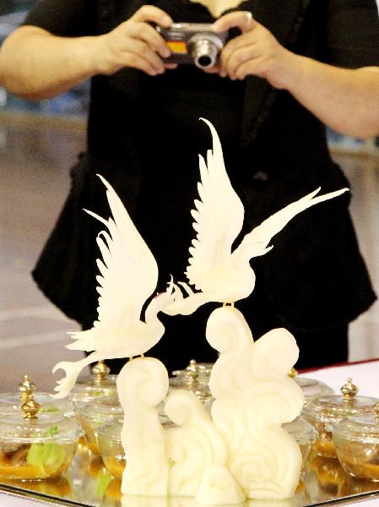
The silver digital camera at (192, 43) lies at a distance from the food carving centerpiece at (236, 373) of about 0.71 m.
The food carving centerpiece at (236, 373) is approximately 0.22 m in width.
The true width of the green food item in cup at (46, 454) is 0.03 m.
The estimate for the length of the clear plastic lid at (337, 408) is 0.08 m.
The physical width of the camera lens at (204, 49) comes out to 0.04 m.
